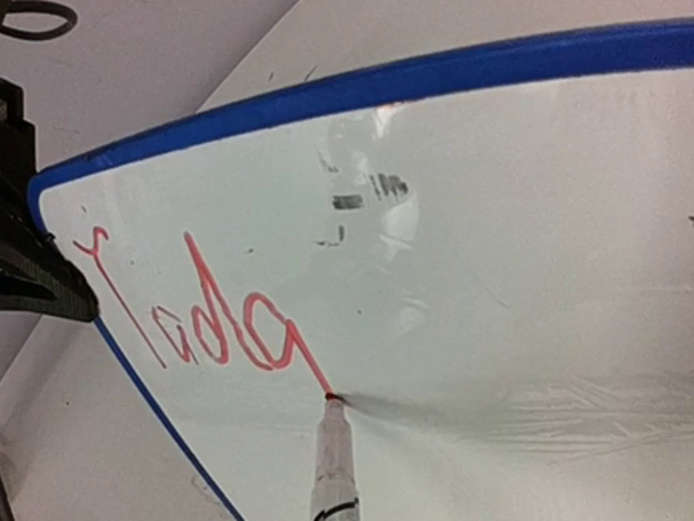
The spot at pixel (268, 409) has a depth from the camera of 15.8 cm.
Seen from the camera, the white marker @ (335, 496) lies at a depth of 10.2 cm.
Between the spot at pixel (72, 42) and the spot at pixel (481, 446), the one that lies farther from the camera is the spot at pixel (72, 42).
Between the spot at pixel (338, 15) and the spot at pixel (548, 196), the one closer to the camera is the spot at pixel (548, 196).
